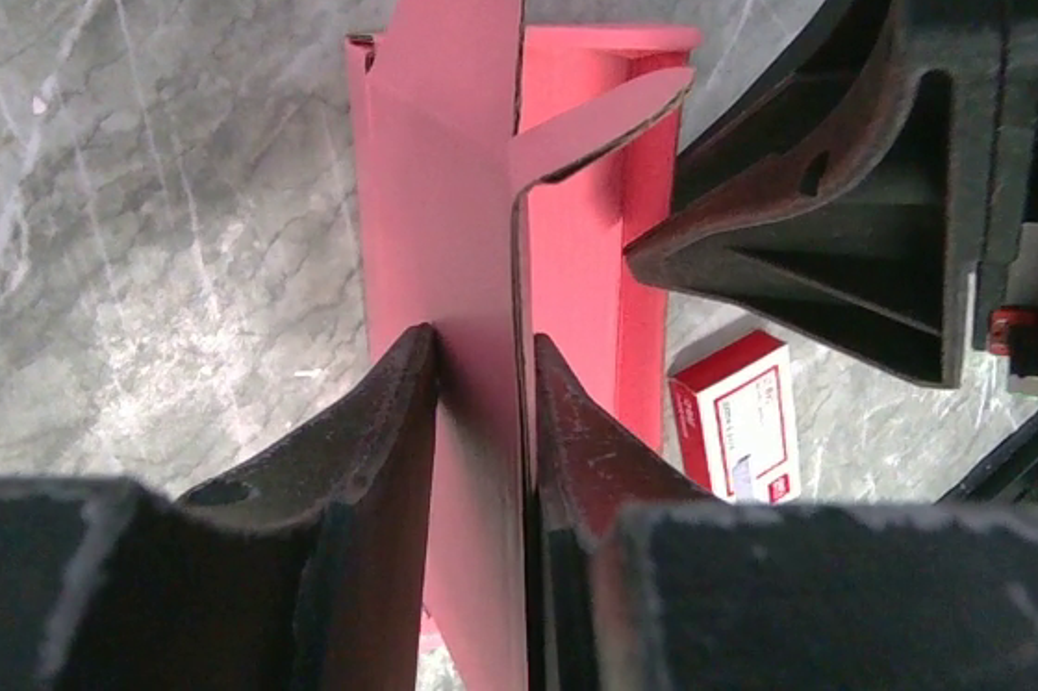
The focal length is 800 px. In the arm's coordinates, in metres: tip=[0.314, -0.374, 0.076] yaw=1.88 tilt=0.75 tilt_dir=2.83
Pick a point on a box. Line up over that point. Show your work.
Box: at (734, 412)
Spot straight below the gripper: (382, 259)
Offset right in the picture ≈ 0.113 m
Offset up in the picture ≈ -0.064 m
Picture right, in the arm's axes = (cos(yaw), sin(yaw)) = (cos(1.88), sin(1.88)) = (-0.304, 0.953)
Picture up, in the arm's axes = (-sin(yaw), cos(yaw)) = (-0.953, -0.304)
Move = offset right × picture right + offset up × picture up = 0.113 × (-0.304, 0.953) + (-0.064) × (-0.953, -0.304) = (0.027, 0.127) m
Target = tip + move = (0.314, -0.374) + (0.027, 0.127) = (0.341, -0.247) m
Length of the move = √(0.027² + 0.127²) = 0.130 m
Lined up before moving (within 0.02 m)? 0.130 ≥ 0.02, so no
